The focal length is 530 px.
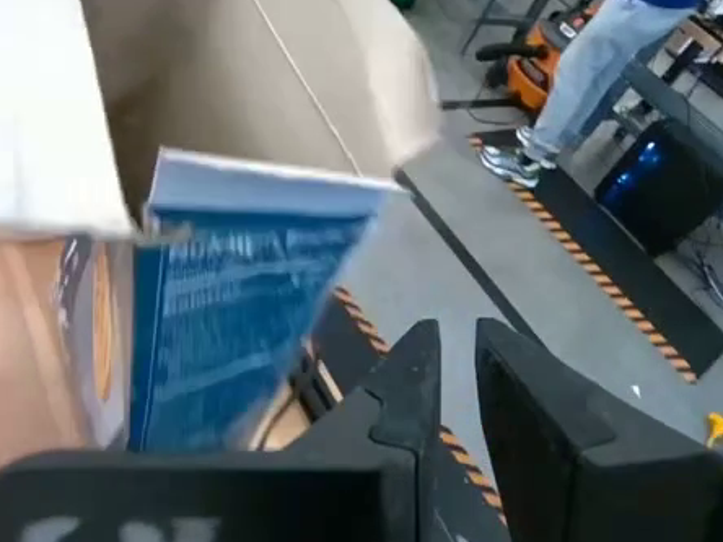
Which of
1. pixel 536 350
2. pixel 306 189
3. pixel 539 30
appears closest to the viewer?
pixel 536 350

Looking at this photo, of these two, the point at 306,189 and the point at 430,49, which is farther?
the point at 430,49

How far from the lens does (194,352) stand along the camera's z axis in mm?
180

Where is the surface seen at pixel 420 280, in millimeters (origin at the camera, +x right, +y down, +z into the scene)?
(196, 31, 1712)

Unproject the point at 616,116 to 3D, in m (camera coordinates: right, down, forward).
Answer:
(1.308, -0.793, 2.592)

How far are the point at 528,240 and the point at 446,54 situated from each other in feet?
4.413

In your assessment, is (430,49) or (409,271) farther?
(430,49)

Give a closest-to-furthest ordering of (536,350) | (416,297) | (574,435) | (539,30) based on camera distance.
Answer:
(574,435) → (536,350) → (416,297) → (539,30)

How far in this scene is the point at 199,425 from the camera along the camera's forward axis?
22.9 centimetres

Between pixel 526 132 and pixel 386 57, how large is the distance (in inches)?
93.45

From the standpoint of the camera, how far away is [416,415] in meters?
0.066

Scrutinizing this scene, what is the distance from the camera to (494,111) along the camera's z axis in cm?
263.2

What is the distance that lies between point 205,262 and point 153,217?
2.3cm

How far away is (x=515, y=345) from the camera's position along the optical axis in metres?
0.088

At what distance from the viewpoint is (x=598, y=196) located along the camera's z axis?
8.045 ft

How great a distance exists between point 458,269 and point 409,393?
1.759 meters

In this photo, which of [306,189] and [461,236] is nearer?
[306,189]

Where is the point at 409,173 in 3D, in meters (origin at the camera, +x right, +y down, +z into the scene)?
(0.191, -0.383, 2.054)

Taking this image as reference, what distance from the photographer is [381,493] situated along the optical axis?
34 millimetres

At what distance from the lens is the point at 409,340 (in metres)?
0.092

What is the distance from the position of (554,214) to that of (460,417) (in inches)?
45.65

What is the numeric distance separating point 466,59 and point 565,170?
895mm

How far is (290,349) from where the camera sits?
0.218 m
